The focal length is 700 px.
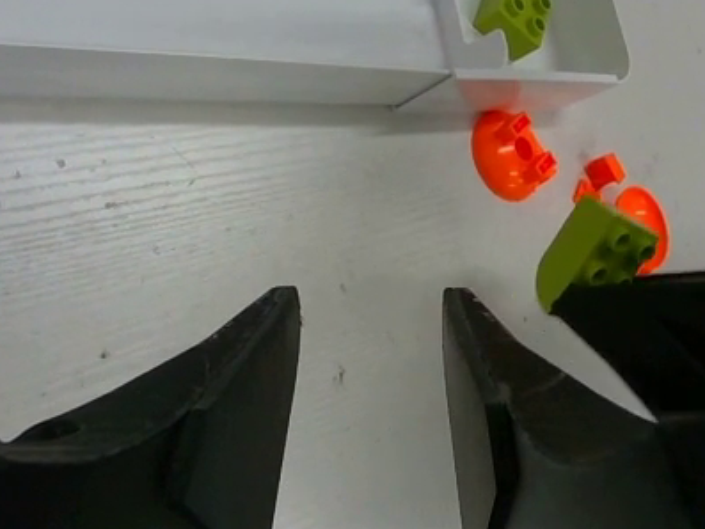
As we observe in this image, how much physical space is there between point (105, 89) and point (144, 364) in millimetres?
91

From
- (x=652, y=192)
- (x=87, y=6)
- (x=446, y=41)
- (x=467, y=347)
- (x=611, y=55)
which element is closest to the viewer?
(x=467, y=347)

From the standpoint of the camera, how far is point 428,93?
0.291 metres

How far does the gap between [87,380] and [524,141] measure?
0.746ft

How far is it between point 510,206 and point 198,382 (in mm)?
270

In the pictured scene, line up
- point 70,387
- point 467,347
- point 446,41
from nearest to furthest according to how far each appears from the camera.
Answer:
point 467,347
point 70,387
point 446,41

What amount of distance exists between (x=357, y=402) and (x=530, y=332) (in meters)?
0.105

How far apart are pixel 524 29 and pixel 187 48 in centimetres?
17.5

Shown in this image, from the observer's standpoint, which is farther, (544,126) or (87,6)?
(544,126)

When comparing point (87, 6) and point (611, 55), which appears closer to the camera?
point (87, 6)

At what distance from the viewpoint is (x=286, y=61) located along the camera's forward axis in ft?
0.779

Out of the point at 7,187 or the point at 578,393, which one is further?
the point at 7,187

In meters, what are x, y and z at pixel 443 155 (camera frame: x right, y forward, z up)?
(0.043, 0.323, 0.051)

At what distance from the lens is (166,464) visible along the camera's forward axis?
0.070m

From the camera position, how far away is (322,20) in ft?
0.960

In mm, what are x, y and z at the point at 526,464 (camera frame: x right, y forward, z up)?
(16, 64, -18)

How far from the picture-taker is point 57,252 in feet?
0.733

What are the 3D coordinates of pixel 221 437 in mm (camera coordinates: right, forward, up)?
(-16, 88, -21)

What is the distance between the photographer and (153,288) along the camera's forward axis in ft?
0.780

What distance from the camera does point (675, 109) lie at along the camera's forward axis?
453mm

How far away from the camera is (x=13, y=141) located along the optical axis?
22.1cm

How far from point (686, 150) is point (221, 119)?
335 mm

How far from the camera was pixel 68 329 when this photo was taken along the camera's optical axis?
0.221m
